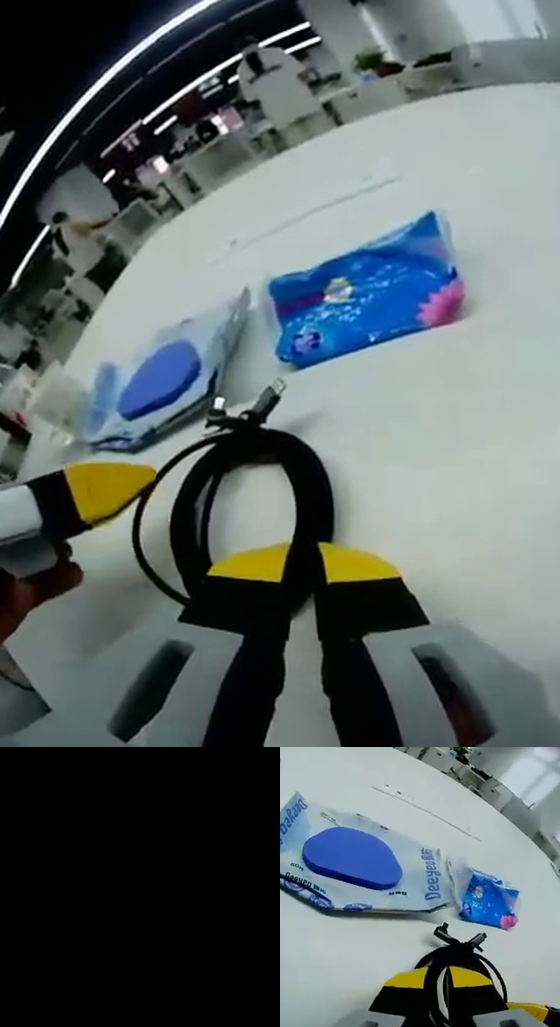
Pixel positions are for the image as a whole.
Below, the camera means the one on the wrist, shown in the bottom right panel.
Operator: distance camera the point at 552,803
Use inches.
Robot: 83.8 in.
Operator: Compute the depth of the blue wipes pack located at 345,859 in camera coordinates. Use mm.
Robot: 170 mm.
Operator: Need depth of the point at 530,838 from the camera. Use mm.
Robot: 1434 mm.
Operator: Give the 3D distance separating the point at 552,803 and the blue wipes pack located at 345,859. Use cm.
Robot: 328.6 cm.
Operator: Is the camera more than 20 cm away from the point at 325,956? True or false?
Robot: False.
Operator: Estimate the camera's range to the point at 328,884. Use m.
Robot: 0.155 m.
